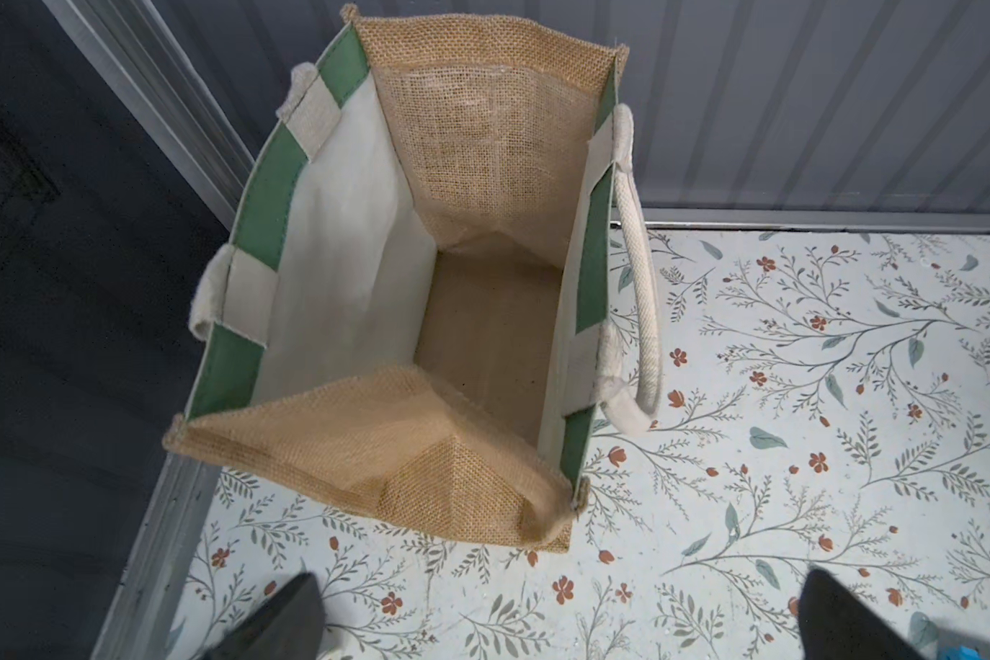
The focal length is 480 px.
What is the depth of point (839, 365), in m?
0.451
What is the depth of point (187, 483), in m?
0.415
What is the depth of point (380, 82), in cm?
32.5
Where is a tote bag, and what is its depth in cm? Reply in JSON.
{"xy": [402, 320], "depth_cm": 43.2}
